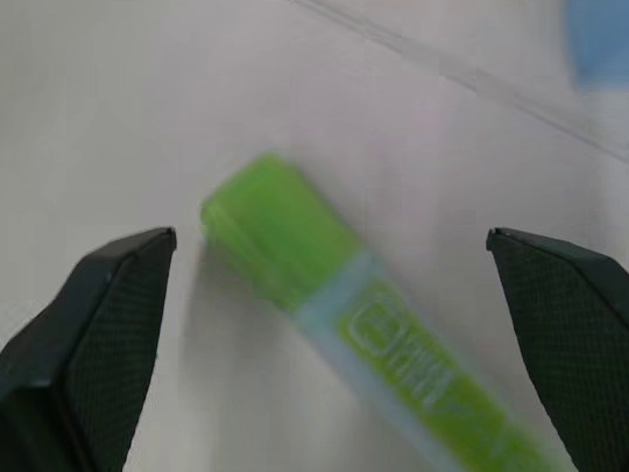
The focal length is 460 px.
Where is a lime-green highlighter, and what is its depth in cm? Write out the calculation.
Position in the image: (268, 223)
Endpoints: (346, 380), (413, 314)
Apparent size = sqrt((413 - 346)^2 + (380 - 314)^2) = 94 px
Physical size: about 2.2 cm
Distance = focal length * physical size / apparent size = 460 * 2.2 / 94 = 10.8 cm
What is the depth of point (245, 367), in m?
0.11
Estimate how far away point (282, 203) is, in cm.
11.3
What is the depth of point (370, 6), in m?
0.16
